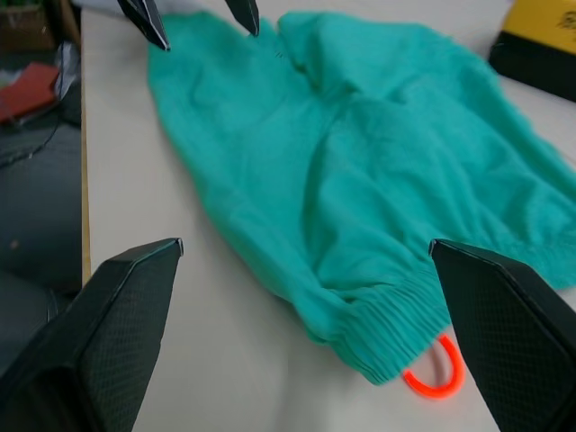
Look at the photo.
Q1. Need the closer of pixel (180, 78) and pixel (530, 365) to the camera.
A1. pixel (530, 365)

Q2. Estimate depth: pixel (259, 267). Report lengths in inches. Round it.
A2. 7

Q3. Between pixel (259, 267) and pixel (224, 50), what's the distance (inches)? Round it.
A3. 9

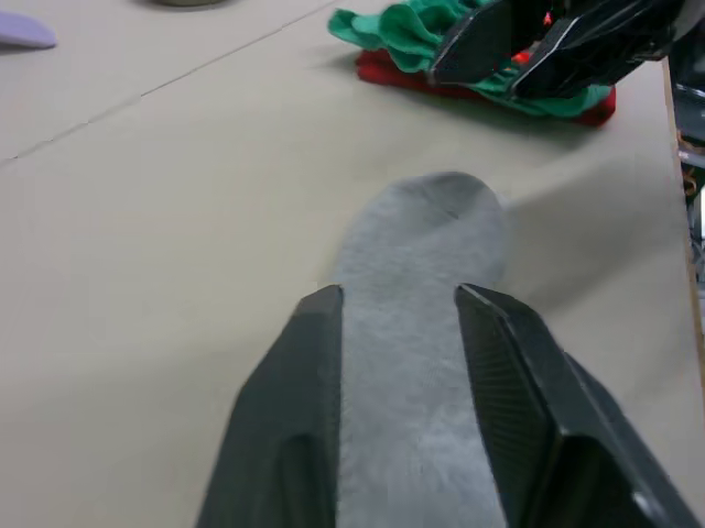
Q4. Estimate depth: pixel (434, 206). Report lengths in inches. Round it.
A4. 10

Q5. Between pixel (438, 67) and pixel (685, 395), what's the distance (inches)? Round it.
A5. 7

